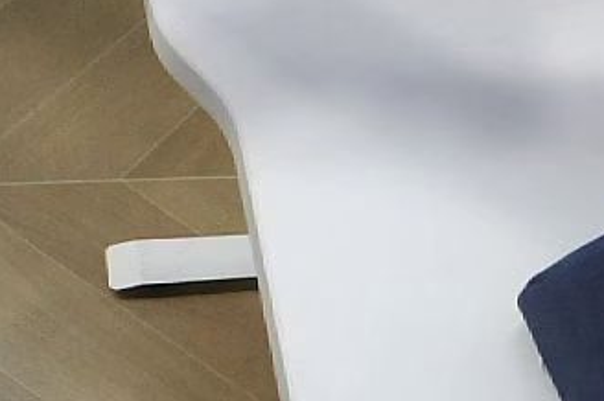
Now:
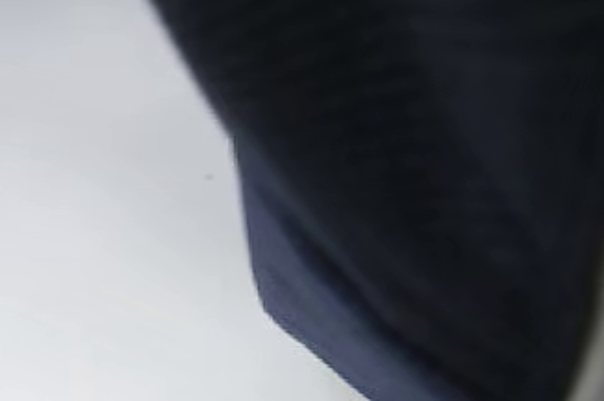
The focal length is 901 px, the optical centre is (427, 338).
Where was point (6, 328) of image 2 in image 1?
[361, 271]
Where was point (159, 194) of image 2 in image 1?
[449, 232]
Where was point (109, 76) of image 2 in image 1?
[436, 162]
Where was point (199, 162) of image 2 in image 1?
[472, 224]
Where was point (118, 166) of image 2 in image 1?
[431, 210]
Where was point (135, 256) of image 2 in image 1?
[431, 259]
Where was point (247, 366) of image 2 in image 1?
[475, 334]
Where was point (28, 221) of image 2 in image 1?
[381, 221]
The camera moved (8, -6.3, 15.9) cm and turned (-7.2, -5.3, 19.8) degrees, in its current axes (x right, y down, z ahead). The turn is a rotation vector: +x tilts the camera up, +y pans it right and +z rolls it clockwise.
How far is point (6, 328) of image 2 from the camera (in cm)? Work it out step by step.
Same point in image 1: (361, 271)
Lens distortion: small
Corrected for the turn = (361, 271) rotated by (7.2, 5.3, -19.8) degrees = (404, 171)
Disparity in x = 404 - 6 = 398 px
Pixels from centre = 404 - 427 = -23 px
Depth = (focal length * move right - pixels from centre * move ahead) / disparity = (901 * 8 - (-23) * 15.9) / 398 = (7208 - (-365.7)) / 398 = 7573.7 / 398 = 19.0 cm
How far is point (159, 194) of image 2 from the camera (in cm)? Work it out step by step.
Same point in image 1: (449, 232)
Lens distortion: small
Corrected for the turn = (449, 232) rotated by (7.2, 5.3, -19.8) degrees = (475, 101)
Disparity in x = 475 - 159 = 316 px
Pixels from centre = 475 - 427 = 48 px
Depth = (focal length * move right - pixels from centre * move ahead) / disparity = (901 * 8 - 48 * 15.9) / 316 = (7208 - 763.2) / 316 = 6444.8 / 316 = 20.4 cm
